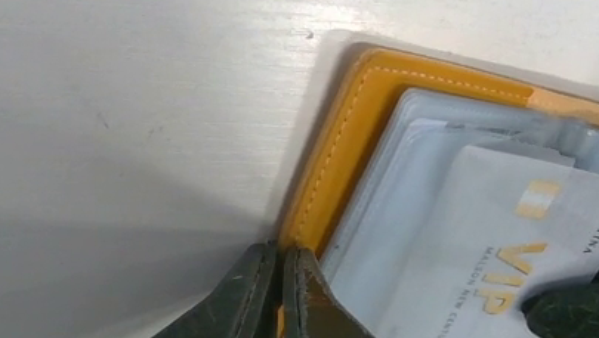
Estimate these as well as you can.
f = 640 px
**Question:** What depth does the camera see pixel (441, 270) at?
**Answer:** 16.9 centimeters.

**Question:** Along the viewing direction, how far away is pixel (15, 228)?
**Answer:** Depth: 11.4 centimeters.

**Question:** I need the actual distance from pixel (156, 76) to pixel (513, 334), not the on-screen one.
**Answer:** It comes to 13.2 centimeters.

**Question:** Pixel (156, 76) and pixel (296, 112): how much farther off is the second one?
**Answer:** 2.0 centimeters behind.

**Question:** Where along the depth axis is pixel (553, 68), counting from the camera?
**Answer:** It's 17.4 centimeters away.

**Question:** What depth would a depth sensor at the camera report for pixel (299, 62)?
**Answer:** Roughly 12.9 centimeters.

